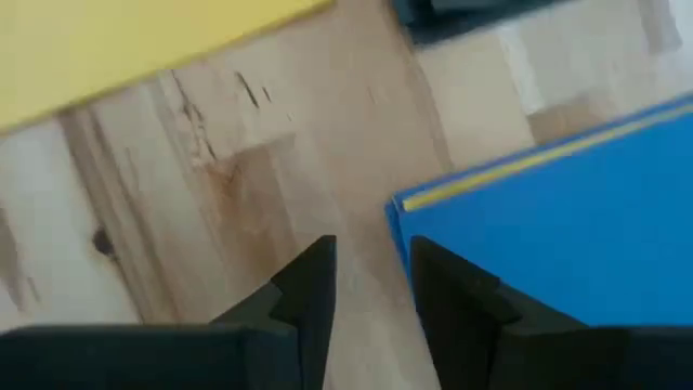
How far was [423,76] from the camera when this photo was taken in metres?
0.135

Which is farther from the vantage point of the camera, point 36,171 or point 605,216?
point 605,216

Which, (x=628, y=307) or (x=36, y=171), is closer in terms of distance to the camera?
(x=36, y=171)

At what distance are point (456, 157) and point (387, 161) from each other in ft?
0.090

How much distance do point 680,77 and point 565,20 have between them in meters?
0.059

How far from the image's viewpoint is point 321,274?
0.254ft

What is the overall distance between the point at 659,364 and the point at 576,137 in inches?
5.08

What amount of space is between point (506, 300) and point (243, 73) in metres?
0.113

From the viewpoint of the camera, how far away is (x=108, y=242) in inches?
4.77

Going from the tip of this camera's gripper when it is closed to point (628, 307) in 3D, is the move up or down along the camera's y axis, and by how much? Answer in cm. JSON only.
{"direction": "down", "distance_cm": 2.6}

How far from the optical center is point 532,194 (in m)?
0.138

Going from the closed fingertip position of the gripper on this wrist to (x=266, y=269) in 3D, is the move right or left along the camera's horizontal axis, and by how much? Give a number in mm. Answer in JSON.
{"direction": "left", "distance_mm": 39}

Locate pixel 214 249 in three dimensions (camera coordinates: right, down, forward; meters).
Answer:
(-0.047, 0.019, 0.126)

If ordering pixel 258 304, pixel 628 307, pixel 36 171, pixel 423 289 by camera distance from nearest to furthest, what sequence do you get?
pixel 258 304 → pixel 423 289 → pixel 36 171 → pixel 628 307

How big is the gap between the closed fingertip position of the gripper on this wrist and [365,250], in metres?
0.025

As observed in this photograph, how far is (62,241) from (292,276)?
0.096 meters

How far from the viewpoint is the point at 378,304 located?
134 millimetres

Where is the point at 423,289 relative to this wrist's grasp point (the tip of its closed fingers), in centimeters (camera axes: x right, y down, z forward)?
(1.0, 0.6, -1.7)

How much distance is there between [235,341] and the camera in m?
0.034

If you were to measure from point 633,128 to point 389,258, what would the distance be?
11.7 centimetres

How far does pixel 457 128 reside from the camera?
0.450 feet

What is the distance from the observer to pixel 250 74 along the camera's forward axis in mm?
130

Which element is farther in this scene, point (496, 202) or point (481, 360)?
point (496, 202)

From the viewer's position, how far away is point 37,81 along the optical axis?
0.118 meters

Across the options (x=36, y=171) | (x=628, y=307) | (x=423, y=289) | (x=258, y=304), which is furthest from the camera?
(x=628, y=307)

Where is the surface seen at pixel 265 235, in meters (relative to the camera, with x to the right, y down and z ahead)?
(-0.029, 0.014, 0.129)

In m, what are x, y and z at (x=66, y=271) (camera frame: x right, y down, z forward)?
(-0.095, 0.026, 0.119)
